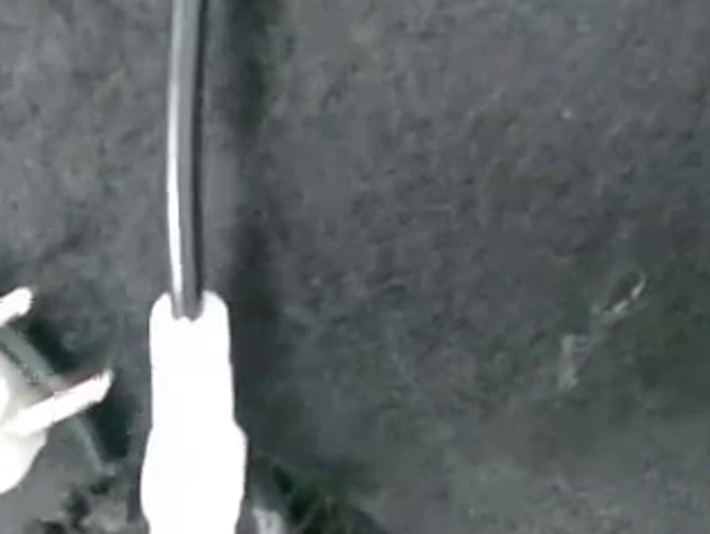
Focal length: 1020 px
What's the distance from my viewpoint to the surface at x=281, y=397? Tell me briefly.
In camera coordinates, the surface at x=281, y=397 has a depth of 11.9 cm.
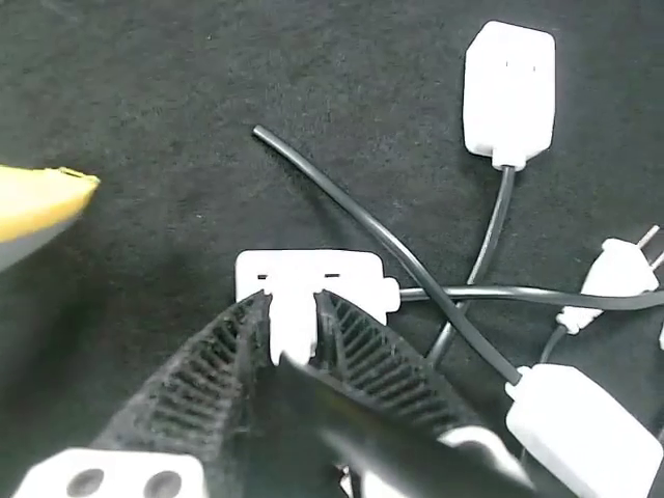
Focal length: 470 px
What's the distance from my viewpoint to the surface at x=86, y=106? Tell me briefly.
In camera coordinates, the surface at x=86, y=106 has a depth of 17.6 cm.
